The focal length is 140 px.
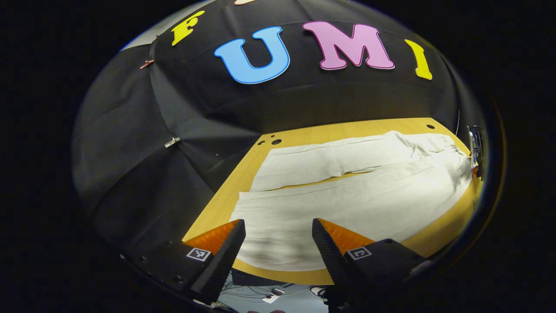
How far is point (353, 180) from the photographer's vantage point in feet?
0.966

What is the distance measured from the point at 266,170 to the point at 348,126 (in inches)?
15.11

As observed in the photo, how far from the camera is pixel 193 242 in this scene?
7.6 cm

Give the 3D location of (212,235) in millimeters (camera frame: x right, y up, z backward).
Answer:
(-58, -76, -95)

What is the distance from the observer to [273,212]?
0.299m

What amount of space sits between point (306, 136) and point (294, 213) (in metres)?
0.365

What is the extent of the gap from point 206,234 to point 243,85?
57.9 centimetres

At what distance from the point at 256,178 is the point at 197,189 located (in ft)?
1.649

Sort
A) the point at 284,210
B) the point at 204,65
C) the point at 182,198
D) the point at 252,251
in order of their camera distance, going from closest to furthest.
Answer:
the point at 252,251 → the point at 284,210 → the point at 204,65 → the point at 182,198

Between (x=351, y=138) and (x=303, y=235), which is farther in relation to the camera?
(x=351, y=138)

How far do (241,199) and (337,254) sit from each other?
33.6cm

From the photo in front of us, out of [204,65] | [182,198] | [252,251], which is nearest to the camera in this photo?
[252,251]

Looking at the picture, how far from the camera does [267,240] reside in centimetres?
24.0

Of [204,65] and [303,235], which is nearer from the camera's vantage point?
[303,235]

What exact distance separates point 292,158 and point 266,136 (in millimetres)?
290

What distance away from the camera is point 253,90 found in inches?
19.70

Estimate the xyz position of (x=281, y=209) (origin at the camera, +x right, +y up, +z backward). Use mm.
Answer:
(9, -134, -302)

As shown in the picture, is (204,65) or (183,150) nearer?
(204,65)

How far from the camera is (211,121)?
0.642 m

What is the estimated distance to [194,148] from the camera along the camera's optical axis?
0.675 m

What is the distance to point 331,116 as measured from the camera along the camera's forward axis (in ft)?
1.737

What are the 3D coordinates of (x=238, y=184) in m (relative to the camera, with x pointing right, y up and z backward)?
(-0.132, -0.095, -0.442)

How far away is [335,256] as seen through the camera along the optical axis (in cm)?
6.6
